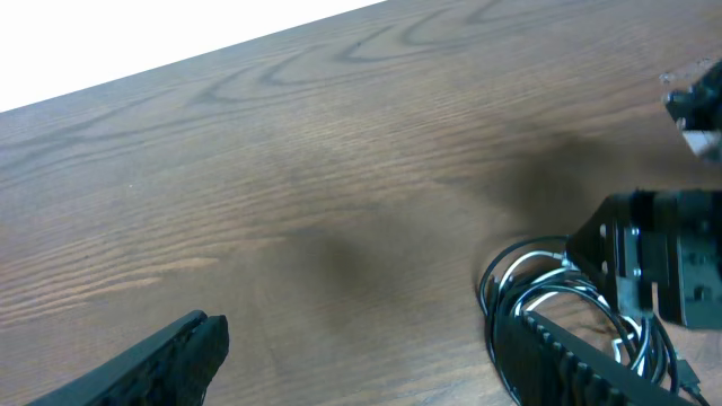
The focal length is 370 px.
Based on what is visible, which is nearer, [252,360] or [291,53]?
[252,360]

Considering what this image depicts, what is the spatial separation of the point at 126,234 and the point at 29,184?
0.577 feet

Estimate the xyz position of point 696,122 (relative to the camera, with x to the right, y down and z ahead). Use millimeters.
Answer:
(175, -43, 191)

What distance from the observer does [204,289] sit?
0.363 meters

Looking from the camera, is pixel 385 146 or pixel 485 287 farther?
pixel 385 146

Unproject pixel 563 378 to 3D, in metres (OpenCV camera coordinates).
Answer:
(0.040, 0.035, 0.073)

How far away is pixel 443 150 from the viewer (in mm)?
417

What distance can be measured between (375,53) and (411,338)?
0.384m

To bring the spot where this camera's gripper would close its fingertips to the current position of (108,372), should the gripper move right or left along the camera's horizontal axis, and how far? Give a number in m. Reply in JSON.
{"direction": "left", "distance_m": 0.043}

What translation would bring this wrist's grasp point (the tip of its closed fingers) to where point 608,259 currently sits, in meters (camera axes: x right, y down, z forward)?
(0.131, -0.004, 0.098)

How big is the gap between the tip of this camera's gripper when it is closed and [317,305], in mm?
259

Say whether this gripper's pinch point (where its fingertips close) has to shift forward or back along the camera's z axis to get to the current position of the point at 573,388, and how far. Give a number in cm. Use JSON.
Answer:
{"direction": "back", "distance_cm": 2.5}

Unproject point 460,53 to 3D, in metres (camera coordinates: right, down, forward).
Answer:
(0.132, -0.204, 0.496)

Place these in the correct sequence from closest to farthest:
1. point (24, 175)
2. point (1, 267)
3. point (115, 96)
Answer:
point (1, 267) < point (24, 175) < point (115, 96)

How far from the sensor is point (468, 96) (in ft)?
1.495

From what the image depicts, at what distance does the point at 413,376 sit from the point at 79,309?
336 millimetres

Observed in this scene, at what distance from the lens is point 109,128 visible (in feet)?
1.622

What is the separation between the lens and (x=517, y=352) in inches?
3.77

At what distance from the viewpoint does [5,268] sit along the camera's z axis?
1.307 ft

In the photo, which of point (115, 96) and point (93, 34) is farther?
point (115, 96)

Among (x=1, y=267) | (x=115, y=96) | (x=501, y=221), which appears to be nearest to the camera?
(x=501, y=221)

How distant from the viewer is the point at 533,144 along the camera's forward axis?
409 millimetres

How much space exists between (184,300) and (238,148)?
0.189 m

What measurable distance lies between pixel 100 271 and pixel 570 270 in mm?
463

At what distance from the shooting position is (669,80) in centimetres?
42.5

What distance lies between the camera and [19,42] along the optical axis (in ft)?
1.550

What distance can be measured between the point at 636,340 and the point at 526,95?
0.289 meters
